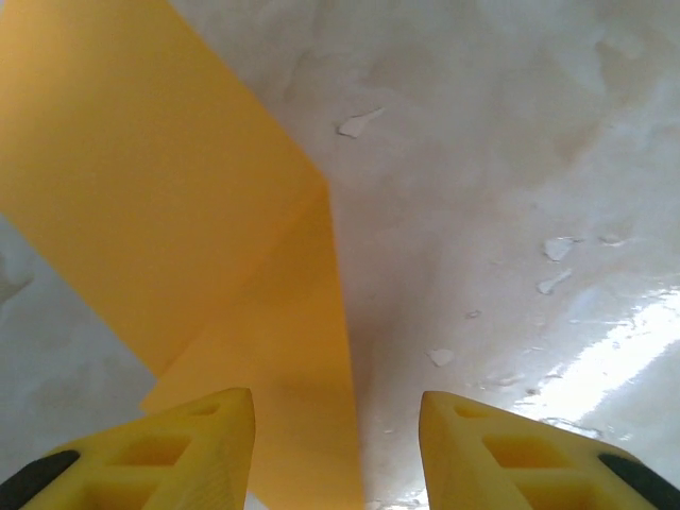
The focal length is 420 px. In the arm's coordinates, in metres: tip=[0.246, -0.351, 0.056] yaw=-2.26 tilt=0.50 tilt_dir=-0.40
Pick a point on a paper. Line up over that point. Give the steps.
Paper: at (158, 191)
Going straight down, the gripper lands at: (356, 366)
Error right in the picture: about -0.072 m
Error up in the picture: about 0.059 m
Picture right, in the arm's axes = (cos(yaw), sin(yaw)) = (cos(-2.26), sin(-2.26)) = (-0.636, -0.772)
Picture up, in the arm's axes = (-sin(yaw), cos(yaw)) = (0.772, -0.636)
Move = error right * picture right + error up * picture up = -0.072 * (-0.636, -0.772) + 0.059 * (0.772, -0.636) = (0.091, 0.018) m
New position = tip + move = (0.246, -0.351) + (0.091, 0.018) = (0.337, -0.333) m
Length of the move = sqrt(0.091^2 + 0.018^2) = 0.093 m
Lined up to begin with (within 0.02 m)? 0.093 >= 0.02, so no
